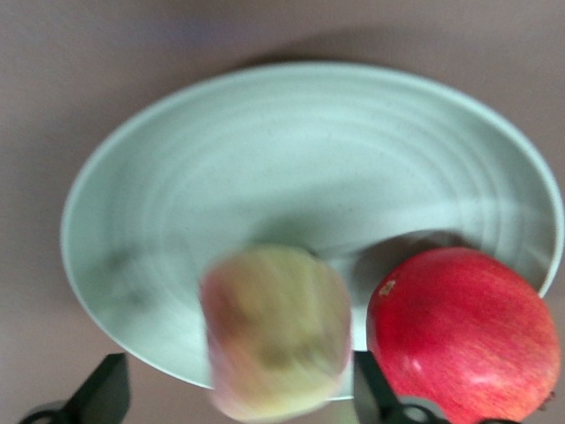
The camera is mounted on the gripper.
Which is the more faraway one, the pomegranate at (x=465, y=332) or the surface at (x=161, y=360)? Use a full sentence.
Out of the pomegranate at (x=465, y=332) and the surface at (x=161, y=360), the one further from the camera is the surface at (x=161, y=360).
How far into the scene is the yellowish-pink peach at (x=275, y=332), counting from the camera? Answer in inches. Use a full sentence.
In this image, the depth of the yellowish-pink peach at (x=275, y=332) is roughly 6.4 in.
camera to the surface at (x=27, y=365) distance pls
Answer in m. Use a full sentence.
The surface at (x=27, y=365) has a depth from the camera of 0.299 m.
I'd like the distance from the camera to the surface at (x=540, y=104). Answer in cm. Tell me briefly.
The depth of the surface at (x=540, y=104) is 16.0 cm.
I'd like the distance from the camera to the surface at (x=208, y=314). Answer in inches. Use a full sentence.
The z-distance from the camera to the surface at (x=208, y=314) is 7.1 in.
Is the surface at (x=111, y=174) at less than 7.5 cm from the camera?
No
